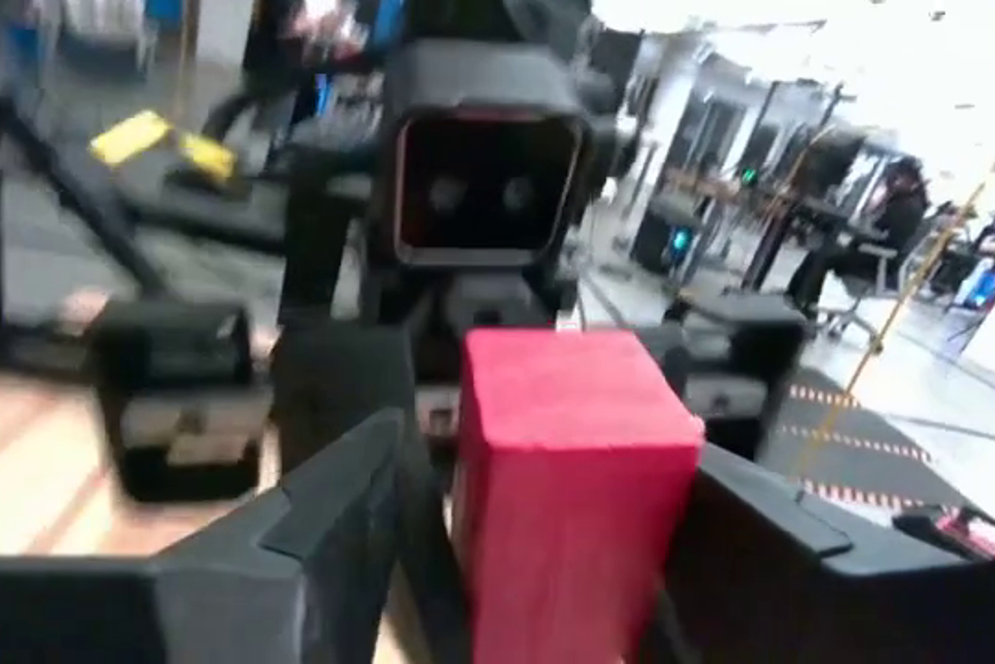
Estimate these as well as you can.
**Question:** Please tell me how far I should go up or down in the tool frame to center on the red block. I need it in millimetres.
**Answer:** Just 15 millimetres up.

**Question:** Quick one: depth of the red block? I need it in millimetres.
**Answer:** Depth: 80 millimetres.

**Question:** What lateral correction lines the TCP up with the red block? I need it in millimetres.
**Answer:** 5 millimetres right.

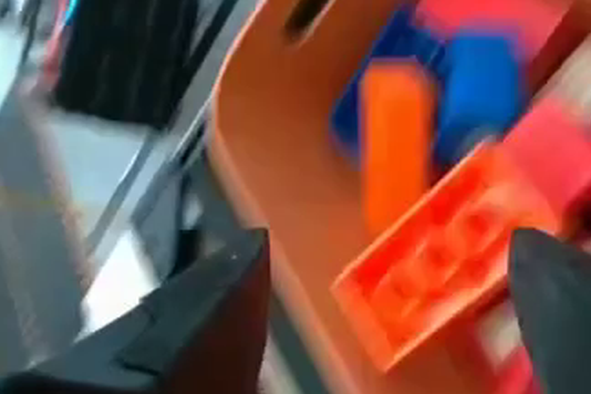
**Question:** Please tell me how far I should go up or down in the tool frame to center on the orange block at (x=394, y=82). I need it in millimetres.
**Answer:** Just 5 millimetres up.

**Question:** Quick one: depth of the orange block at (x=394, y=82)? I need it in millimetres.
**Answer:** Depth: 223 millimetres.

**Question:** What lateral correction lines the TCP up with the blue block at (x=407, y=41)? I need it in millimetres.
**Answer:** 21 millimetres right.

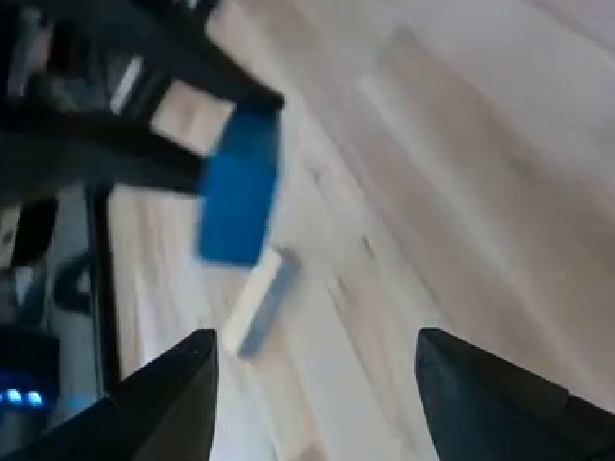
**Question:** Please tell me how far I should go up or down in the tool frame to center on the blue block. I need it in millimetres.
**Answer:** Just 30 millimetres up.

**Question:** Quick one: depth of the blue block? I need it in millimetres.
**Answer:** Depth: 127 millimetres.

**Question:** What lateral correction lines the TCP up with the blue block? I need it in millimetres.
**Answer:** 17 millimetres left.

